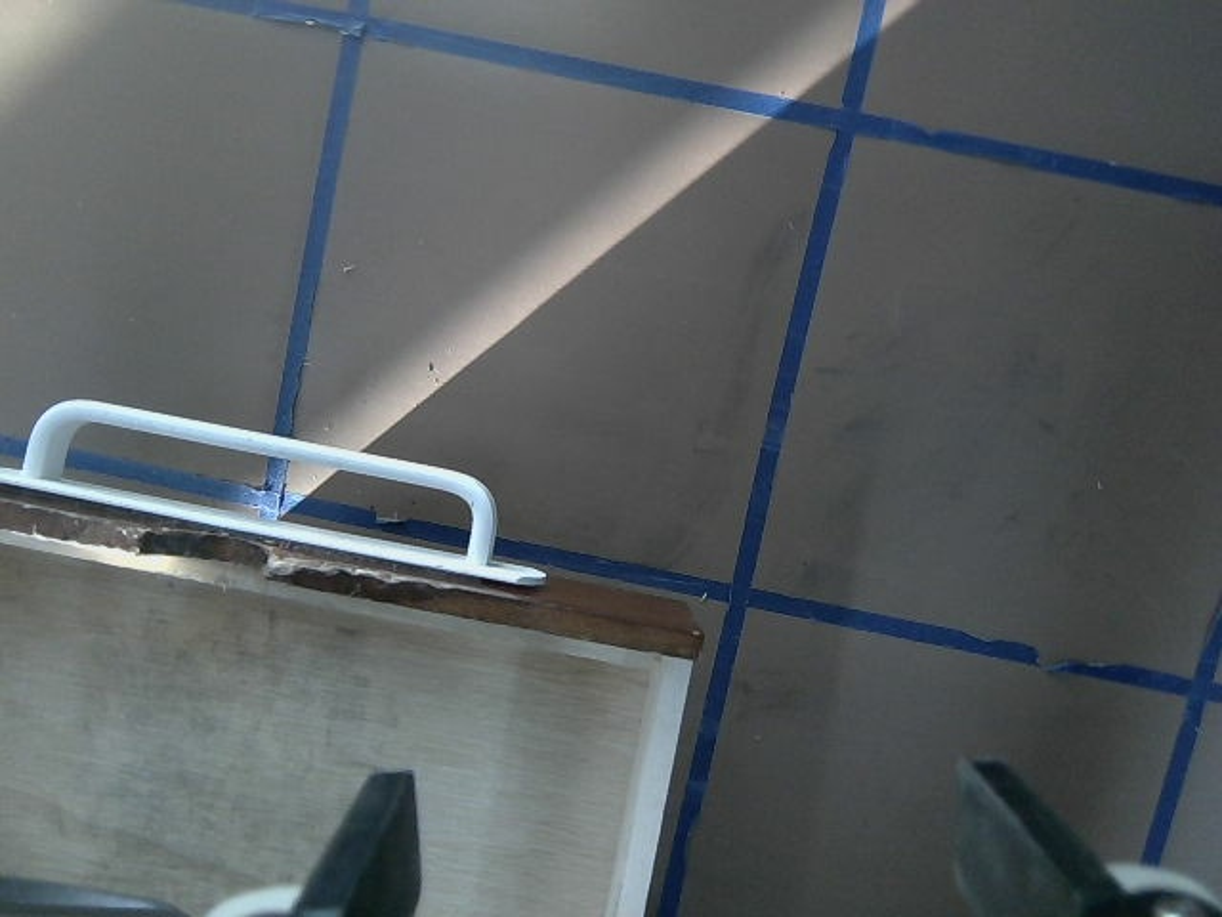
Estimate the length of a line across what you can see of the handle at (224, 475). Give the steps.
Actual span ≈ 16.4 cm
Opposite edges: (28, 438), (495, 528)
Span in the image = √((495 - 28)² + (528 - 438)²) = 476 px
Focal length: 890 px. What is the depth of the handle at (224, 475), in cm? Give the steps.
Depth = focal length × actual span / span in the image = 890 × 16.4 / 476 = 30.7 cm
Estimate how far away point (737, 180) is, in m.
0.424
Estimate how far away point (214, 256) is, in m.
0.438
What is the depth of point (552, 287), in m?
0.433
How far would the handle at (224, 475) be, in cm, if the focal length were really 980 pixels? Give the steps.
Depth = focal length × actual span / span in the image = 980 × 16.4 / 476 = 33.8 cm
